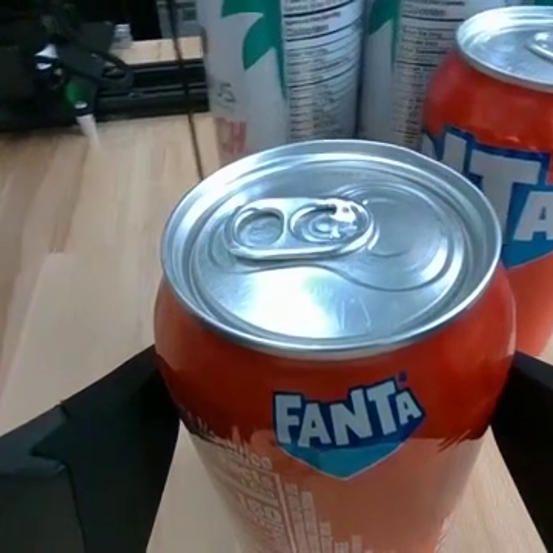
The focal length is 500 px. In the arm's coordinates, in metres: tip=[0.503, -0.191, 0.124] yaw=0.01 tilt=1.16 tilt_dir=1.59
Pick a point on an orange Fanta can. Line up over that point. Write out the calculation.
Orange Fanta can: at (332, 338)
Spot straight below the gripper: (345, 360)
Error right in the picture ≈ -0.005 m
Error up in the picture ≈ -0.023 m, after correcting for the viewing angle (in raw pixels, the point is above the landing spot)
Picture right, in the arm's axes = (cos(yaw), sin(yaw)) = (cos(0.01), sin(0.01)) = (1.000, 0.010)
Picture up, in the arm's axes = (-sin(yaw), cos(yaw)) = (-0.010, 1.000)
Move = error right × picture right + error up × picture up = -0.005 × (1.000, 0.010) + (-0.023) × (-0.010, 1.000) = (-0.005, -0.023) m
Goal = tip + move = (0.503, -0.191) + (-0.005, -0.023) = (0.498, -0.214) m
Length of the move = √((-0.005)² + (-0.023)²) = 0.024 m
Already lined up (within 0.02 m)? 0.024 ≥ 0.02, so no
